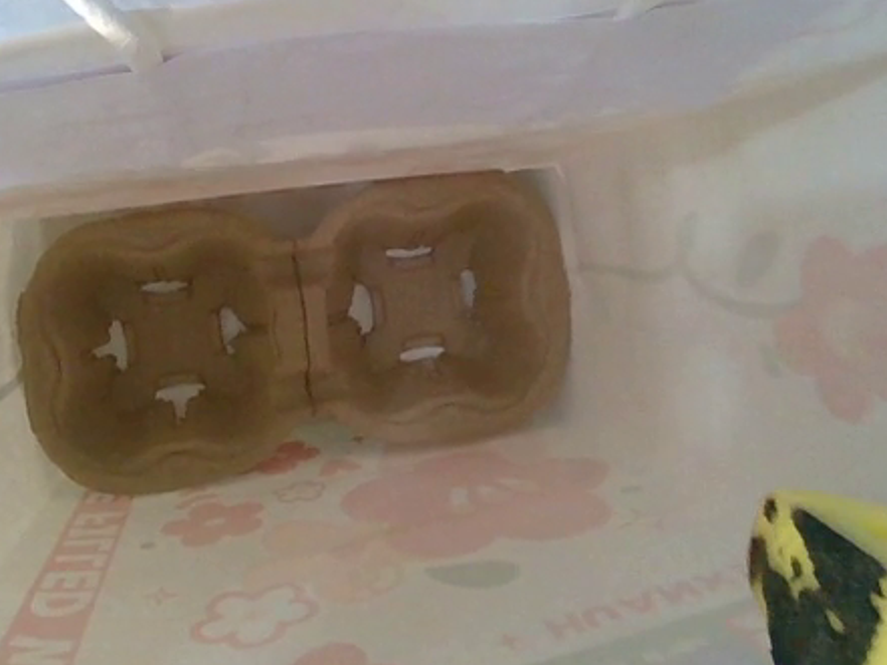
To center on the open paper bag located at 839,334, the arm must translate right.
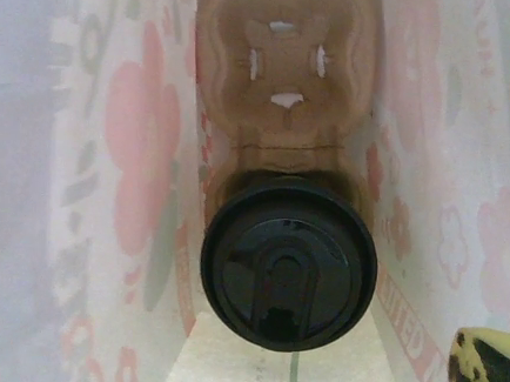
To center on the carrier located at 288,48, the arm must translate right.
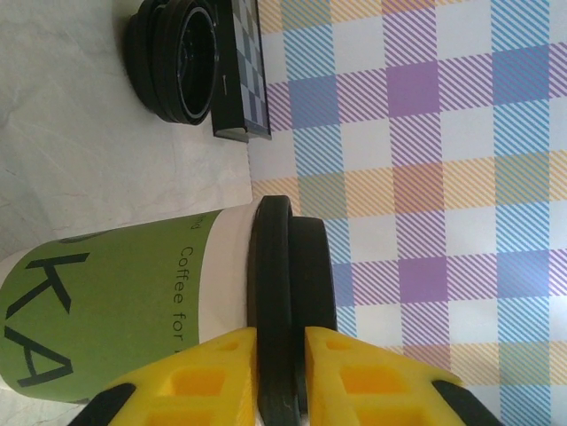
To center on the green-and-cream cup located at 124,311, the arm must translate left.
